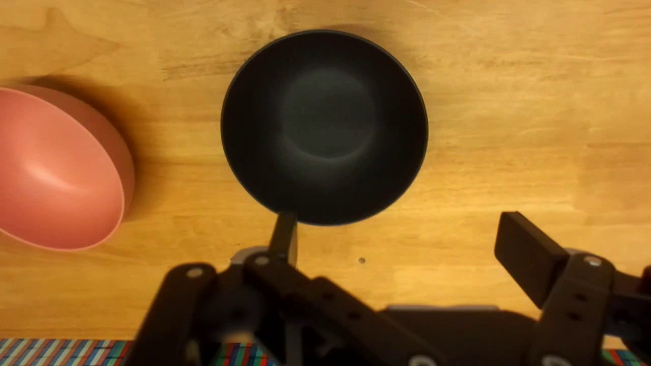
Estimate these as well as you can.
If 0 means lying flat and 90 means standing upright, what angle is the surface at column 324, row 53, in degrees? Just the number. 54
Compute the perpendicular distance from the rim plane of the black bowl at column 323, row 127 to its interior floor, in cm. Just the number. 6.2
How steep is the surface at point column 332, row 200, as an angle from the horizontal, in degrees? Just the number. 76
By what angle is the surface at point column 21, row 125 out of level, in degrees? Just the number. 34
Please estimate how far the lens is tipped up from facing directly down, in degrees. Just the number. 29
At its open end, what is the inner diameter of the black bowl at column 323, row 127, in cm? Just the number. 15.9
